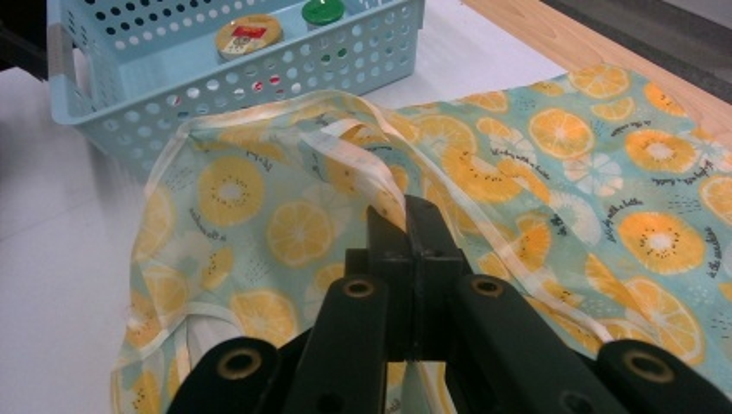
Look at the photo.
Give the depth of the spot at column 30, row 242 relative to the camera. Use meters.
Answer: It's roughly 0.295 meters from the lens.
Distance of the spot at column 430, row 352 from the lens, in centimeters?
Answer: Looks like 8.1 centimeters.
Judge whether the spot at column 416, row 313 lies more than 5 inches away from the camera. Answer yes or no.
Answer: No.
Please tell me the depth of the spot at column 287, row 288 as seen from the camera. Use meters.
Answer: I'd estimate 0.232 meters.
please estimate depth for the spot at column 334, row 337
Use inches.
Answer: Roughly 2.4 inches.
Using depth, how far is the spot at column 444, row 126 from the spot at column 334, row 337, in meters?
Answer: Somewhere around 0.278 meters.
